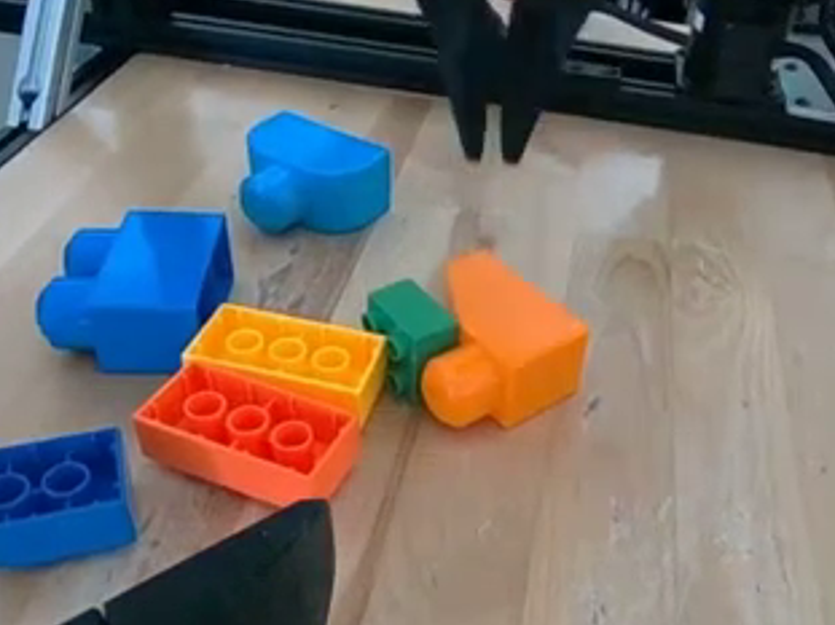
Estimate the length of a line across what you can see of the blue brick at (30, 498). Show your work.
Physical size ≈ 3.8 cm
Edge pixels: (21, 443), (42, 564)
Size in pixels = sqrt((42 - 21)^2 + (564 - 443)^2) = 123 px
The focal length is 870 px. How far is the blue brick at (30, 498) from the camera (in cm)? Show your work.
Depth = focal length * physical size / size in pixels = 870 * 3.8 / 123 = 26.9 cm
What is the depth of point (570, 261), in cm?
40.5
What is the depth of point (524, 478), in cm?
30.1
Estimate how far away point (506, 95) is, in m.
0.30
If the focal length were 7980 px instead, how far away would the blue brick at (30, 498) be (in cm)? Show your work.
Depth = focal length * physical size / size in pixels = 7980 * 3.8 / 123 = 246.5 cm
